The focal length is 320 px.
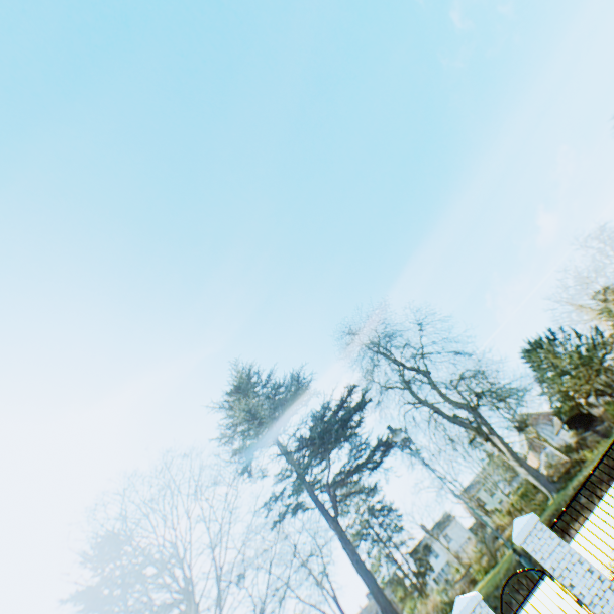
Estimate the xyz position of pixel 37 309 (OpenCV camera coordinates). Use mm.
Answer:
(-48541, 408, 58908)

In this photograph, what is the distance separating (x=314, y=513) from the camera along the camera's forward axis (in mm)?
60149

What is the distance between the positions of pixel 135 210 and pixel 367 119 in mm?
48016

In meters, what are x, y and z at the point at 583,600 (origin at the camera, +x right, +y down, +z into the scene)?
(5.84, 6.19, 6.87)

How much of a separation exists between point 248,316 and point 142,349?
2203cm

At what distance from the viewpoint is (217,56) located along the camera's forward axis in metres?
56.6

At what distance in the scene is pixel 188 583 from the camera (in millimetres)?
54625

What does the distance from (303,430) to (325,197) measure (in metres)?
48.0

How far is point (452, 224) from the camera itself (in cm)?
6077

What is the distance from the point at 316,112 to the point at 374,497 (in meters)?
72.5

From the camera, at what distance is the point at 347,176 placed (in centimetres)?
6455

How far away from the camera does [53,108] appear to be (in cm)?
5426

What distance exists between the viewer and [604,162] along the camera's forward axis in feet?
156

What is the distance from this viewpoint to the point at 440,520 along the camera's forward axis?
55111mm

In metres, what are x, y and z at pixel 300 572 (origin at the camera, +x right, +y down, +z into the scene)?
(-1.04, 45.02, 55.70)

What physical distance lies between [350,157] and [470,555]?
71987mm

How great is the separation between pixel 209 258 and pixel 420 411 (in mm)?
52758

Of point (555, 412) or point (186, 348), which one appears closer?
point (555, 412)

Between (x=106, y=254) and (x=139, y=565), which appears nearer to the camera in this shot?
(x=139, y=565)

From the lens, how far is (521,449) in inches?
2112

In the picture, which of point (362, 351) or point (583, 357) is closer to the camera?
point (583, 357)
